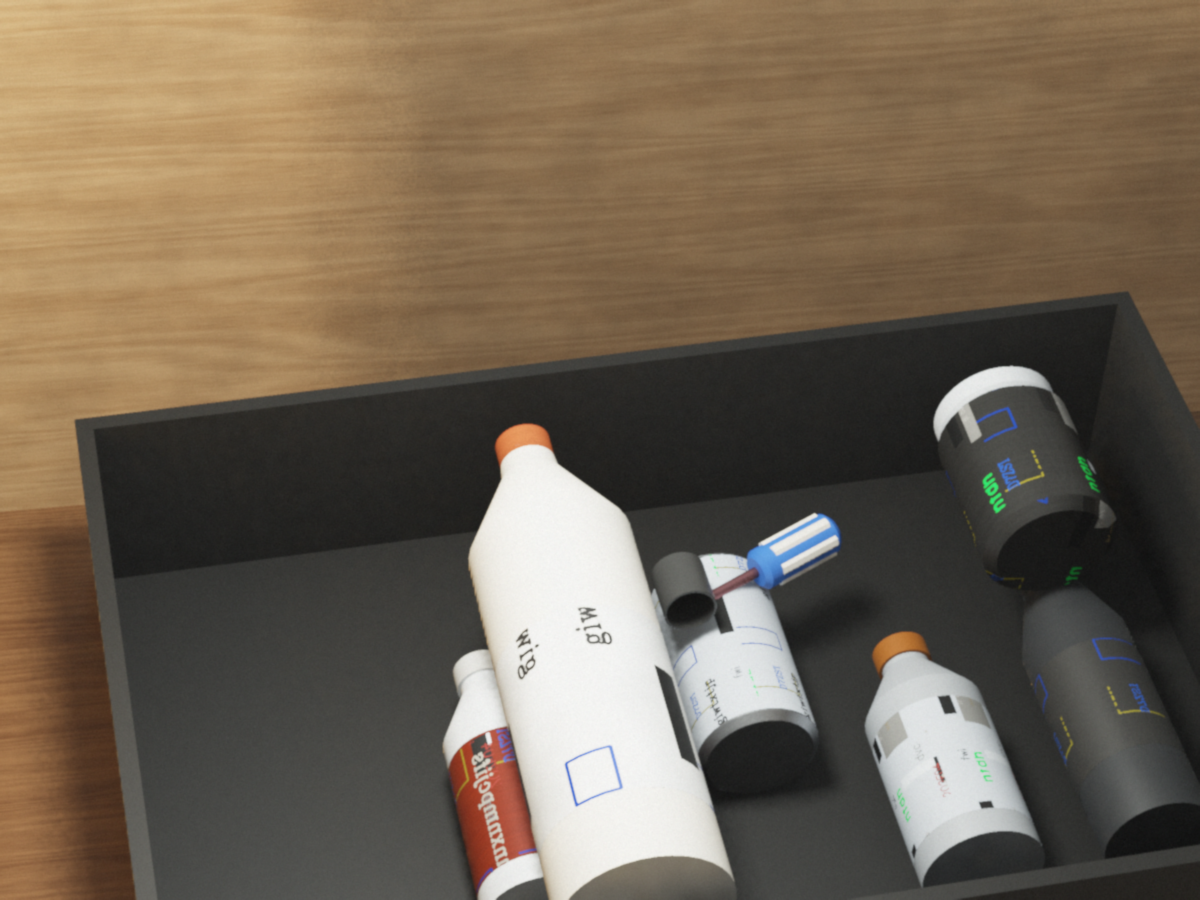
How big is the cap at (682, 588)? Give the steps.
Actual size ≈ 4.1 cm
Endpoints: (671, 554), (696, 627)
Apparent size = √((696 - 671)² + (627 - 554)²) = 77 px
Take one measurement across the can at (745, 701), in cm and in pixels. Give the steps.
Actual size ≈ 10.3 cm
Endpoints: (716, 601), (771, 788)
Apparent size = √((771 - 716)² + (788 - 601)²) = 195 px
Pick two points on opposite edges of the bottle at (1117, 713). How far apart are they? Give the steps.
Actual size ≈ 5.9 cm
Endpoints: (1055, 740), (1158, 696)
Apparent size = √((1158 - 1055)² + (740 - 696)²) = 112 px
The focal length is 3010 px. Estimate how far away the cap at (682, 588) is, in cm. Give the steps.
Distance from the camera = focal length · actual size / apparent size = 3010 · 4.1 / 77 = 160.3 cm
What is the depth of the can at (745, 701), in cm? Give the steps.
Distance from the camera = focal length · actual size / apparent size = 3010 · 10.3 / 195 = 159.0 cm
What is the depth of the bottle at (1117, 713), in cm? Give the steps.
Distance from the camera = focal length · actual size / apparent size = 3010 · 5.9 / 112 = 158.6 cm
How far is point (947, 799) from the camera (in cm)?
152.2
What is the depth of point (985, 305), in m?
2.196
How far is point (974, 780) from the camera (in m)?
1.527
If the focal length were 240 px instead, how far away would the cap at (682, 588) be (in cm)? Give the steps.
Distance from the camera = focal length · actual size / apparent size = 240 · 4.1 / 77 = 12.8 cm
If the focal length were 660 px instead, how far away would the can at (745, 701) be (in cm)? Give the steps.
Distance from the camera = focal length · actual size / apparent size = 660 · 10.3 / 195 = 34.9 cm
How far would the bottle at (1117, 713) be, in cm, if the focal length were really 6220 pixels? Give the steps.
Distance from the camera = focal length · actual size / apparent size = 6220 · 5.9 / 112 = 327.7 cm
